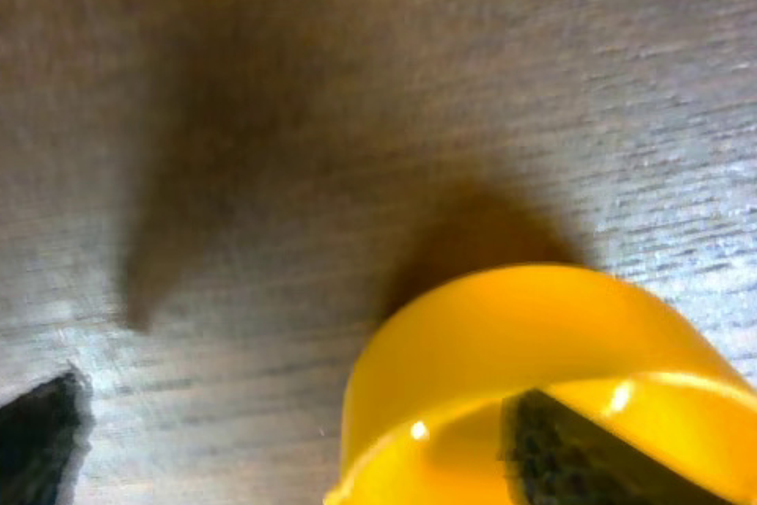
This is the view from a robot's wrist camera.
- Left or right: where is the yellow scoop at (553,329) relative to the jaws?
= right
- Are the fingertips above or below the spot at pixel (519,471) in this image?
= above
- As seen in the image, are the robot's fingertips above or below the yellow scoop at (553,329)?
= below
